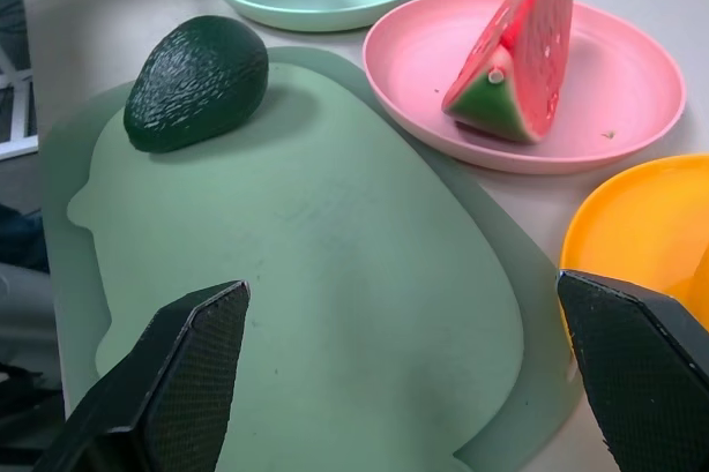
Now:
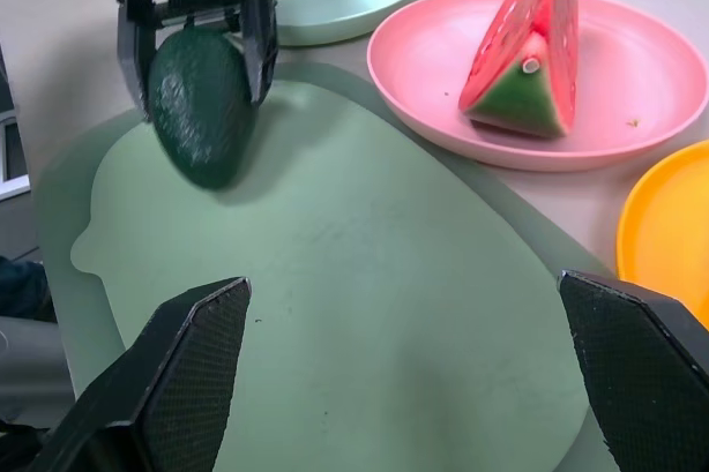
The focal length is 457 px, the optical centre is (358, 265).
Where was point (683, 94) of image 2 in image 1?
[657, 110]
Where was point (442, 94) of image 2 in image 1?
[433, 90]
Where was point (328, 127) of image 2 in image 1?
[319, 112]
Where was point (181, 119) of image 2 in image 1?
[178, 97]
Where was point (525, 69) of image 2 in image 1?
[491, 79]
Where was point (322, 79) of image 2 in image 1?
[321, 65]
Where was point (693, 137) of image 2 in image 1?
[662, 153]
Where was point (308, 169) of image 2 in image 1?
[295, 150]
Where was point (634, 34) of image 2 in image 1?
[623, 48]
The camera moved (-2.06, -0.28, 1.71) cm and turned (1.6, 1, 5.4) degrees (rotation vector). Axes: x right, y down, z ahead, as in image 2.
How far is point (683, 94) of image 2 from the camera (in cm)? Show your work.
Same point in image 1: (657, 110)
Lens distortion: small
With the camera's turn undone = (657, 110) rotated by (-1.6, -1, -5.4) degrees = (628, 99)
Parallax in x = 628 - 683 = -55 px
Pixels from centre = 628 - 358 = 270 px
Depth = (focal length × move right - pixels from centre × move ahead) / parallax = (457 × (-2.06) - 270 × 1.71) / (-55) = (-941.42 - 461.7) / (-55) = -1403.12 / (-55) = 25.5 cm
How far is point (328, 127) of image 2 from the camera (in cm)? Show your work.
Same point in image 1: (319, 112)
Lens distortion: small
With the camera's turn undone = (319, 112) rotated by (-1.6, -1, -5.4) degrees = (298, 130)
Parallax in x = 298 - 328 = -30 px
Pixels from centre = 298 - 358 = -60 px
Depth = (focal length × move right - pixels from centre × move ahead) / parallax = (457 × (-2.06) - (-60) × 1.71) / (-30) = (-941.42 - (-102.6)) / (-30) = -838.82 / (-30) = 28.0 cm
